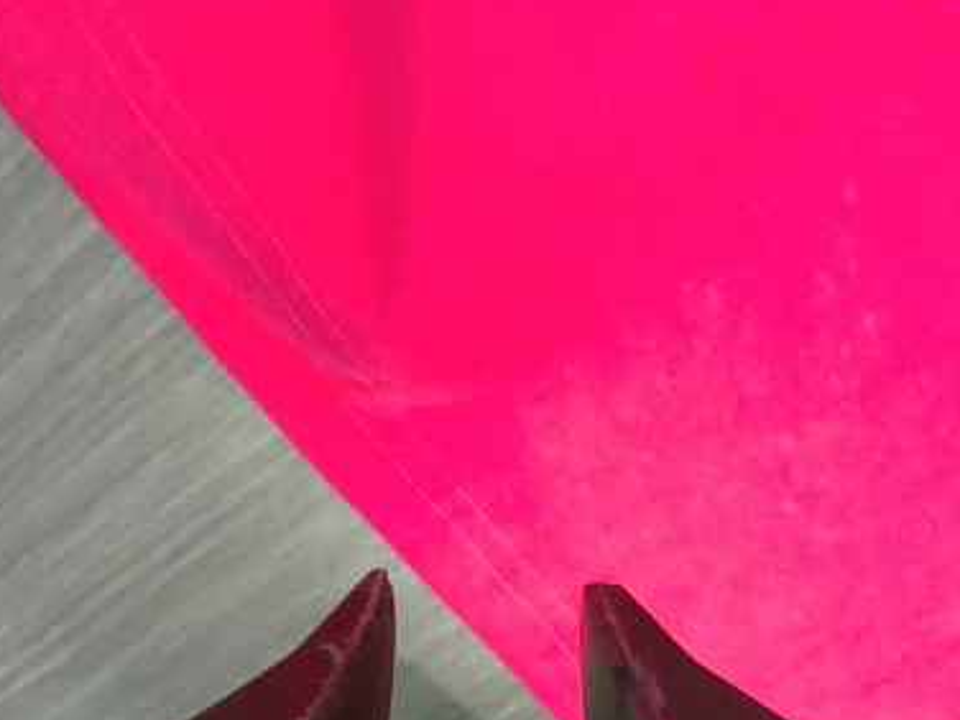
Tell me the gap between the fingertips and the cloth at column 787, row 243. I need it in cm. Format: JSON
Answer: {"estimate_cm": 8.2}
